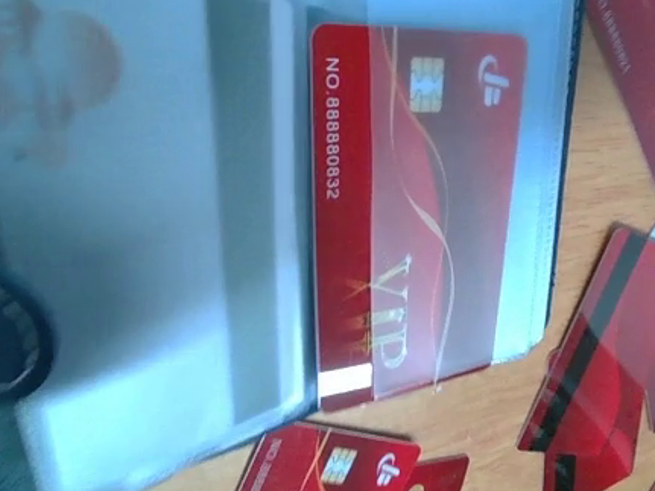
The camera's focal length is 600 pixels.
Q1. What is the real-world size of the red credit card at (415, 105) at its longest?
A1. 8.4 centimeters

